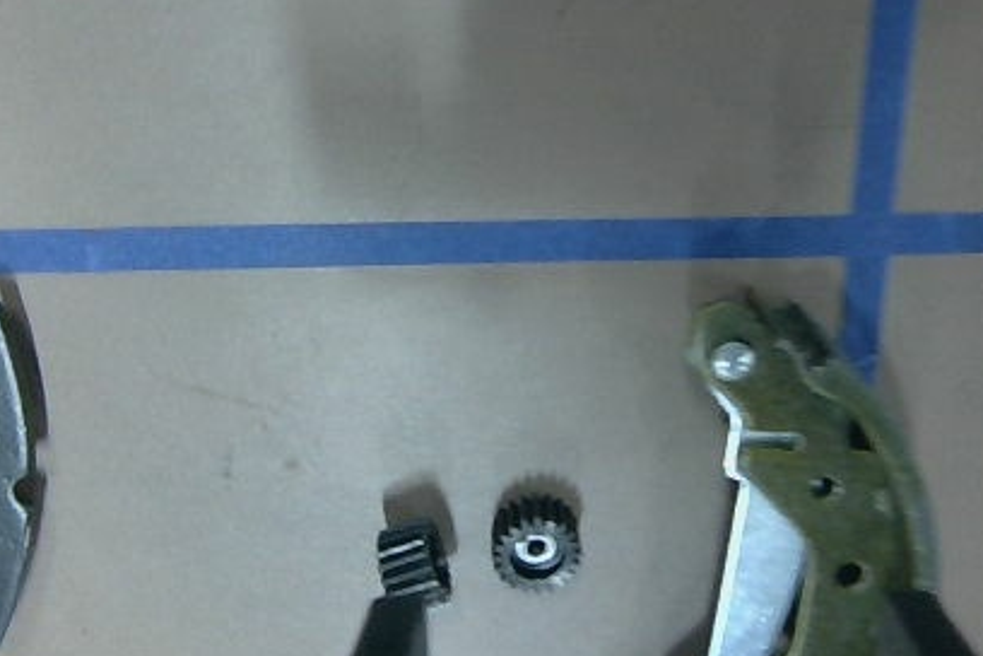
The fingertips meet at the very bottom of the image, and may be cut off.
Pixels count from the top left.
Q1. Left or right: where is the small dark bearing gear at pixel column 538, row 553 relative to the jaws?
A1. Left, that's it.

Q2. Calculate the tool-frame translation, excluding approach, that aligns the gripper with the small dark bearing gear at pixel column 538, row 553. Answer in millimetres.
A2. Shift 19 mm to the left and 27 mm down.

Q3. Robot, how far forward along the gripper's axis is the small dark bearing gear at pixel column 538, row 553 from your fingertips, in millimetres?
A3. About 101 mm along the axis.

